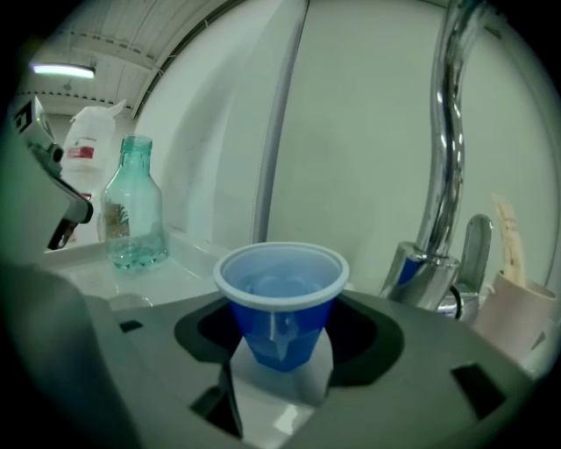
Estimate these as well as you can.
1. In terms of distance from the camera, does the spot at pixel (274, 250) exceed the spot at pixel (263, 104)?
No
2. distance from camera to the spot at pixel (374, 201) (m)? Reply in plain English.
The depth is 0.232 m.
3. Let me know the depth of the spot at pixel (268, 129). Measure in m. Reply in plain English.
Looks like 0.278 m.
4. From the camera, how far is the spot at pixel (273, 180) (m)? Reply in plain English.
Estimated at 0.321 m.
